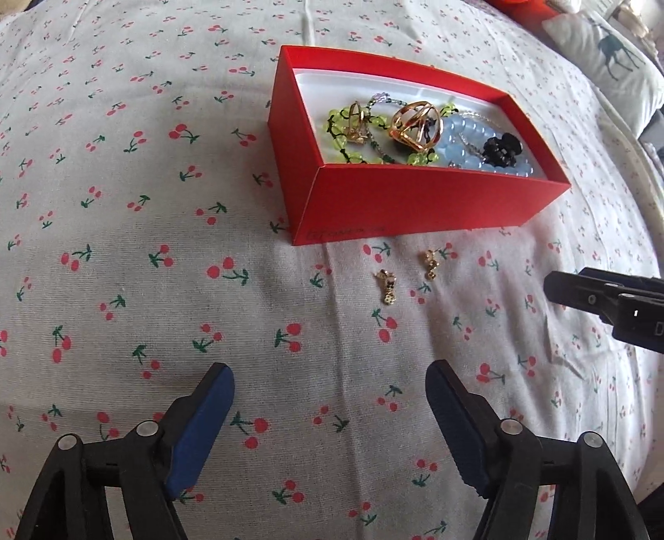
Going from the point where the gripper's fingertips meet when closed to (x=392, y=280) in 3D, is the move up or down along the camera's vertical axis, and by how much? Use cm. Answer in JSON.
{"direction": "up", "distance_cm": 3.4}

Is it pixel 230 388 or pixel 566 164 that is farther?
pixel 566 164

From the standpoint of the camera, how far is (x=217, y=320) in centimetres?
12.5

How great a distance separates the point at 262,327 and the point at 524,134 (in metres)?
0.23

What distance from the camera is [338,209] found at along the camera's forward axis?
12.8cm

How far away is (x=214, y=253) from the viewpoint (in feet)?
0.44

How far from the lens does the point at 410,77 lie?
16.2cm

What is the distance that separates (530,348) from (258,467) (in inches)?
6.57

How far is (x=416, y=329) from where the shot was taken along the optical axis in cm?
14.8

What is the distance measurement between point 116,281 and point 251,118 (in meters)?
0.12

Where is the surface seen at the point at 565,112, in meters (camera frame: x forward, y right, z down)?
(0.338, 0.389, -0.277)

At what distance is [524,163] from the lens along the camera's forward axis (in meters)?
0.17

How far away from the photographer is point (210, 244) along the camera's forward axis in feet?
0.44

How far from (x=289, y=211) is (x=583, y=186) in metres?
0.34

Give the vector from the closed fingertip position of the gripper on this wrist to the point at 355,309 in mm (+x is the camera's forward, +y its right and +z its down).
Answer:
(13, 11, -20)

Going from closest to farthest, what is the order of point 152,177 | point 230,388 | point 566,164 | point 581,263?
point 230,388, point 152,177, point 581,263, point 566,164

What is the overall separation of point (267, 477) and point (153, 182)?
15.0 cm

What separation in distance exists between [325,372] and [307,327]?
0.86 inches

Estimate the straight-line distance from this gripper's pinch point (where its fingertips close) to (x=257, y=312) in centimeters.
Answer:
3.8

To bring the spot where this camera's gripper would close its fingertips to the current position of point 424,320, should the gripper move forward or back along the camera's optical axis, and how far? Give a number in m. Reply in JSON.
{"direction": "forward", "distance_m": 0.021}

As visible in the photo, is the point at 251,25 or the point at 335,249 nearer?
the point at 335,249

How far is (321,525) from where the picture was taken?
9.6 cm

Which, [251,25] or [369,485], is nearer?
[369,485]

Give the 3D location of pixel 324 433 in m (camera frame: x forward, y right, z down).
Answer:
(0.116, -0.003, 0.064)

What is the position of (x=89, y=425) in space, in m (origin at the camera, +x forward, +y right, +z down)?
(0.090, -0.106, 0.064)

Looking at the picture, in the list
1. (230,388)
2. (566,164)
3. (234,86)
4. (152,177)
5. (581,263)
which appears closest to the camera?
(230,388)

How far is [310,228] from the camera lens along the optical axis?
0.14 meters
